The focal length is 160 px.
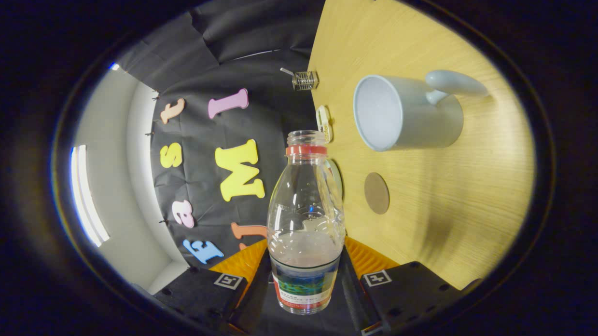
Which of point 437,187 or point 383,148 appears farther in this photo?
point 437,187

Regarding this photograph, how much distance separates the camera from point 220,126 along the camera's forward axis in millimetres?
834

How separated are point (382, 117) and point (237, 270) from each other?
0.16 m

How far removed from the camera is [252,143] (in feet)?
2.71

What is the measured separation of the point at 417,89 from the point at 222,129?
947 millimetres

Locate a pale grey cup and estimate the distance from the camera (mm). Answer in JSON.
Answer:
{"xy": [404, 116], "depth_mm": 82}

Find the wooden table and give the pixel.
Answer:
[448,227]

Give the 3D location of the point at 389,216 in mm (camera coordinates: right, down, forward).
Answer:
(180, 109, 265)

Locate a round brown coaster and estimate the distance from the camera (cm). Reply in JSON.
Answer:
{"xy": [376, 193], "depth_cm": 30.6}

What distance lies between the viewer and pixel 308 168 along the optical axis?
10.5cm

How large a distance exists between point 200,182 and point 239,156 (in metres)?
0.36

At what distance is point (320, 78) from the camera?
510 millimetres

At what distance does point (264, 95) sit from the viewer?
80.8cm

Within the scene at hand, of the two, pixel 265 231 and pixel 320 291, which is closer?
pixel 320 291

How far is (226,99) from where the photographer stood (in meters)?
0.82

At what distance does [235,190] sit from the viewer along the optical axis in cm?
85.6

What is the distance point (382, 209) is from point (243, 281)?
31.0 cm

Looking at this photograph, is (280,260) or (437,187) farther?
(437,187)

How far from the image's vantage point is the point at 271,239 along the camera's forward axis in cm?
10.1

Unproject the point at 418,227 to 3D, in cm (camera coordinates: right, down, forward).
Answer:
(18.4, 10.3, 17.4)
